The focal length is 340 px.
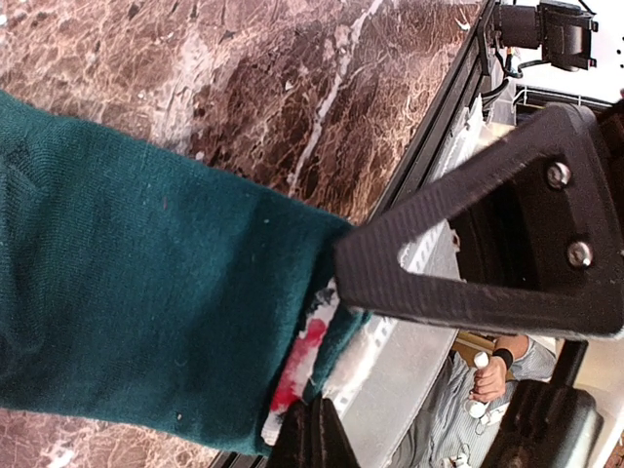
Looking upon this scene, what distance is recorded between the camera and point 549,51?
0.998 ft

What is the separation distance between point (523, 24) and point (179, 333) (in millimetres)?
490

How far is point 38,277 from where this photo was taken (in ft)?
0.216

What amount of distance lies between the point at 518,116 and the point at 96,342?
854mm

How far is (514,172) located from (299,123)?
0.086m

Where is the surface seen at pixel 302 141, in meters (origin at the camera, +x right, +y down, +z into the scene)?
(-0.001, -0.039, 0.137)

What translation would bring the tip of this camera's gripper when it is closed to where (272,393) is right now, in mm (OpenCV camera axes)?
(-11, -5, 1)

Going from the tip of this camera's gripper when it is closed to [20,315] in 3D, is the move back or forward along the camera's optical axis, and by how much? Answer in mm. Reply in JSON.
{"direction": "back", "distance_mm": 29}

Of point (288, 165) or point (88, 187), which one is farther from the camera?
point (288, 165)

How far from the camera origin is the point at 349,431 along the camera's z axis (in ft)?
0.910

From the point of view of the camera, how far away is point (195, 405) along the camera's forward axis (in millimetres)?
95

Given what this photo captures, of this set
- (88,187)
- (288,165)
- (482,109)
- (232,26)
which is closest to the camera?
(88,187)

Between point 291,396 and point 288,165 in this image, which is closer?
point 291,396

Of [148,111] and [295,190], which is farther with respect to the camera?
[295,190]

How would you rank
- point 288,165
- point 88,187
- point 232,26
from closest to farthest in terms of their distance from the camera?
point 88,187 → point 232,26 → point 288,165

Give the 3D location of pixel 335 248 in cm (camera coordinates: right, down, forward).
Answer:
(0.8, 0.3, 8.5)

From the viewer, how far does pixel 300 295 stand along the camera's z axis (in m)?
0.091

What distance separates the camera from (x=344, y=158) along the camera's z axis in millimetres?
163

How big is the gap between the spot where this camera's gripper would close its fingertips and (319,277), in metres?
0.040

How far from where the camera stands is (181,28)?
83 mm

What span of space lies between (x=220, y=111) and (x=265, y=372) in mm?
84

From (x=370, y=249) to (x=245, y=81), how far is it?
7.2 cm

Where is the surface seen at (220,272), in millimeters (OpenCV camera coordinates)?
(-24, 11, 95)

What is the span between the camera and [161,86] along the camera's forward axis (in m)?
0.085

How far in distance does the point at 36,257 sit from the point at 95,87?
1.83 inches

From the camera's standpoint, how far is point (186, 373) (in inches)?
3.72

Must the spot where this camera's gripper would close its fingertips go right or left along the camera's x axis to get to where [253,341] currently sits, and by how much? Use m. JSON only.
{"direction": "left", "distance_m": 0.017}
